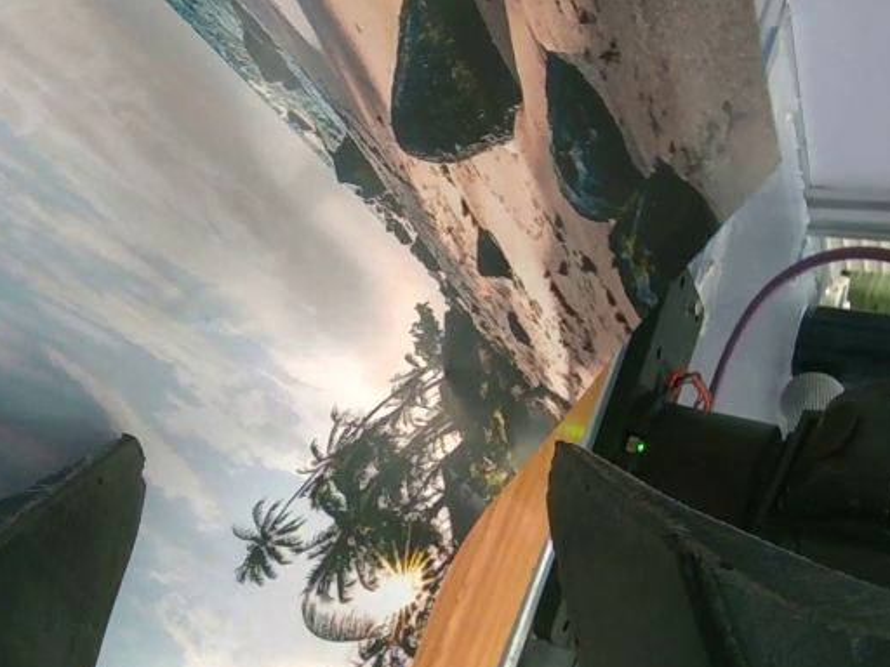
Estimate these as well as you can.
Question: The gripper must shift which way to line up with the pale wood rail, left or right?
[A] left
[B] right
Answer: B

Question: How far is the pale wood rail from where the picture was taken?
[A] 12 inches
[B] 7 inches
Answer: A

